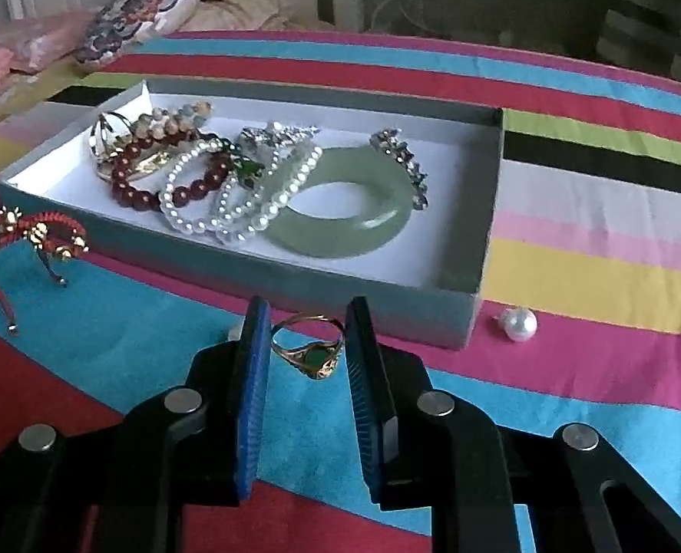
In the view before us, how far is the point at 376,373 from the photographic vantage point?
8.9 cm

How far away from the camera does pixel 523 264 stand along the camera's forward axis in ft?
0.73

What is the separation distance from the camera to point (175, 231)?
25.0 centimetres

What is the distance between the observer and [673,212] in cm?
24.5

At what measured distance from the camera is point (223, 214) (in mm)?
239

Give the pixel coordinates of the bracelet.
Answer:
[44, 232]

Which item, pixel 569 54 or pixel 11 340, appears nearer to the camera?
pixel 11 340

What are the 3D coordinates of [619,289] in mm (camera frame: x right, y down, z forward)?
(137, 12, 205)

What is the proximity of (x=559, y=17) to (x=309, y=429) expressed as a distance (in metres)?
1.13

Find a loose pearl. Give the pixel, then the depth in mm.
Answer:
(517, 324), 185 mm

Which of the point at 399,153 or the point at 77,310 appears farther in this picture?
the point at 399,153

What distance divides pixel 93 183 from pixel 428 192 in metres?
0.22

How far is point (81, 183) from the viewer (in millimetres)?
290

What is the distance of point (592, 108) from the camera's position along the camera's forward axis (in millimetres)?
355

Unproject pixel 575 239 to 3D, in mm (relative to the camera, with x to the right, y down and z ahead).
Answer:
(127, -16, 234)

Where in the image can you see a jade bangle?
(347, 216)

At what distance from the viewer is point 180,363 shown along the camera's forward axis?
0.613ft

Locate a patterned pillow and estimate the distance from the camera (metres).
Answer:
(147,13), 0.822 metres

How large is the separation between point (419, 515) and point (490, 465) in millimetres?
91

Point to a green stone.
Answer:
(312, 350)

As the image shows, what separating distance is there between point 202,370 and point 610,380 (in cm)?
16.1

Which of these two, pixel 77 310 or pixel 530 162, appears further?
pixel 530 162
